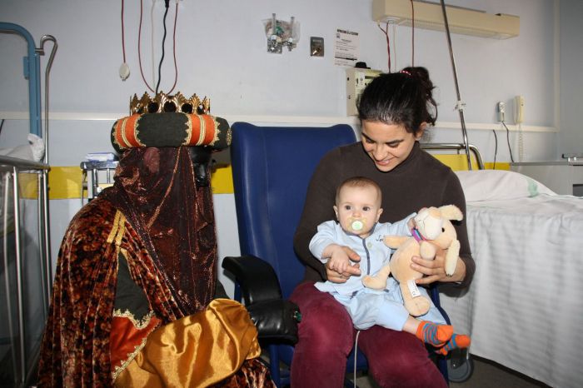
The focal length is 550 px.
- What distance separates the ornate golden crown from the camera?
- 1.50 meters
- What depth does the camera see the plush lamb toy at?
- 1.36 meters
- Relative to the camera, is the spot at pixel (473, 306) farther off than the spot at pixel (378, 276)?
- Yep
- Which one is more in the foreground, the spot at pixel (64, 156) or the spot at pixel (272, 181)?
- The spot at pixel (272, 181)
